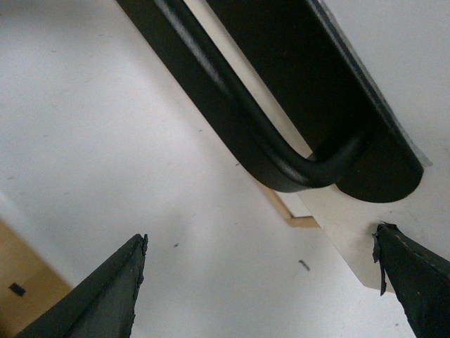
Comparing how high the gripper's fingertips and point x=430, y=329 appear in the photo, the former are higher.
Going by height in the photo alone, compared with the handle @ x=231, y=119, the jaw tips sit lower.
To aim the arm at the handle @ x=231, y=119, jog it 0.6 cm left and 4.5 cm up.
